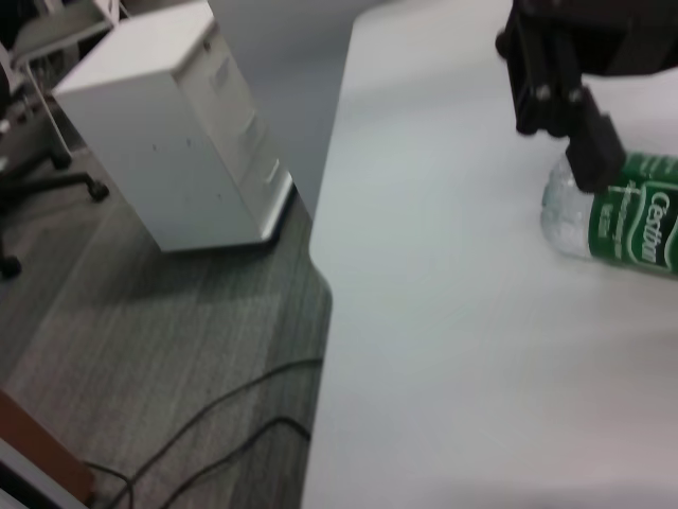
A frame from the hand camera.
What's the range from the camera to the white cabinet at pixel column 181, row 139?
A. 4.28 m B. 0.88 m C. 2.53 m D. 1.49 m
D
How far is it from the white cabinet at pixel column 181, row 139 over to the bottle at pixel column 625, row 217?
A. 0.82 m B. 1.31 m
B
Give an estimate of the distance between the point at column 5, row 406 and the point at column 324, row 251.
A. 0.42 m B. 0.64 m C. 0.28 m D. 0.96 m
D
